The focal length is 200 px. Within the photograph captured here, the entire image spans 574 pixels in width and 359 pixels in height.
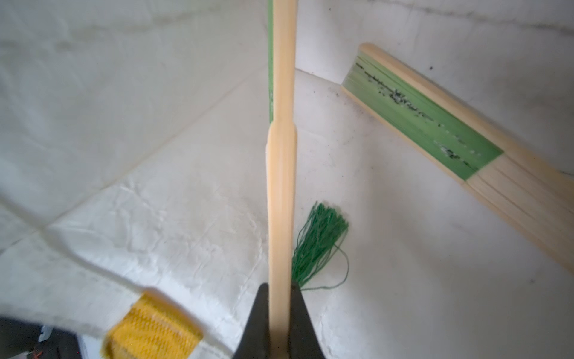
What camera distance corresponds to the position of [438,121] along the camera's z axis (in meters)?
0.132

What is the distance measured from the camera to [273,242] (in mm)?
66

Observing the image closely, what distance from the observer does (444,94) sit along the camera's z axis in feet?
0.404

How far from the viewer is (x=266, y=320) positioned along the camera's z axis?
7.1cm

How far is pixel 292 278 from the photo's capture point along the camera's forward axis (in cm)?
15.4

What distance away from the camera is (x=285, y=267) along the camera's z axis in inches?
2.66

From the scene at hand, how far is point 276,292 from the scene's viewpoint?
68 millimetres

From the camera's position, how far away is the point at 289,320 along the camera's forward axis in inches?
2.84
